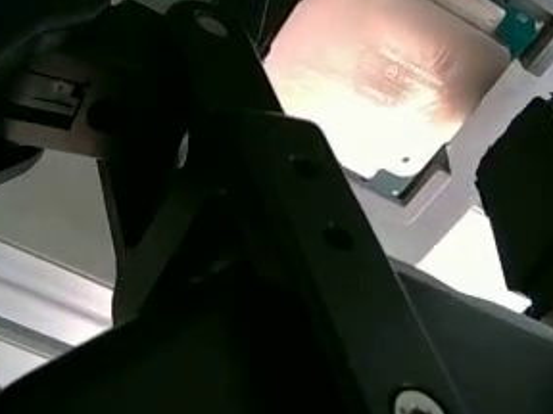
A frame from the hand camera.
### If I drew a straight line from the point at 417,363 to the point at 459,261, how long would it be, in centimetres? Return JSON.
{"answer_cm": 14.7}

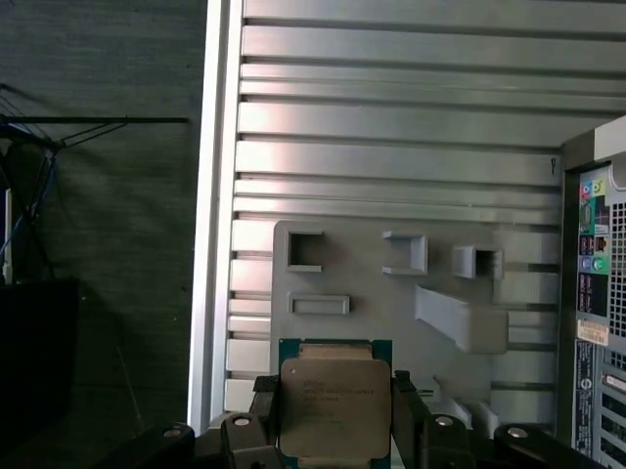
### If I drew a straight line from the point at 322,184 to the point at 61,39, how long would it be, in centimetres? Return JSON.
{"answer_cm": 137.7}

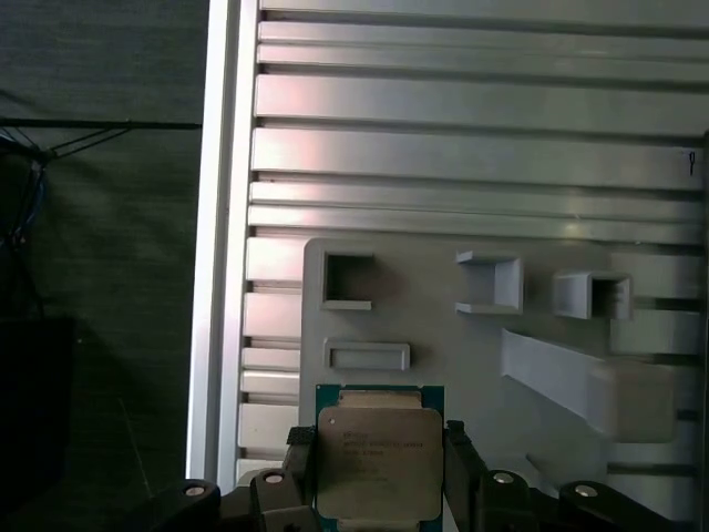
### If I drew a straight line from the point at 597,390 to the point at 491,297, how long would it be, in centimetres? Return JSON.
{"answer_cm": 13.7}

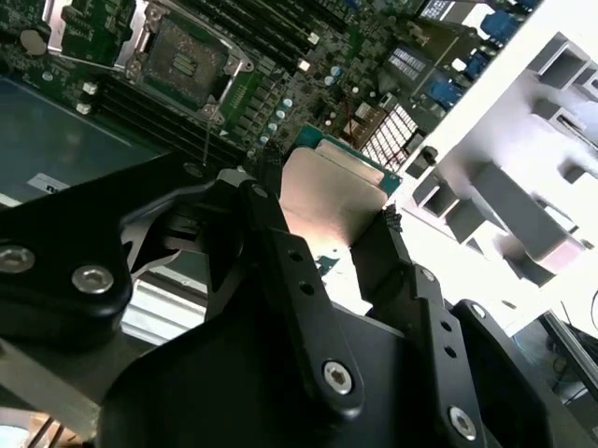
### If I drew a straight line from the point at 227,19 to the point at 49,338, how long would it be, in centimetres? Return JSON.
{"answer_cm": 30.3}

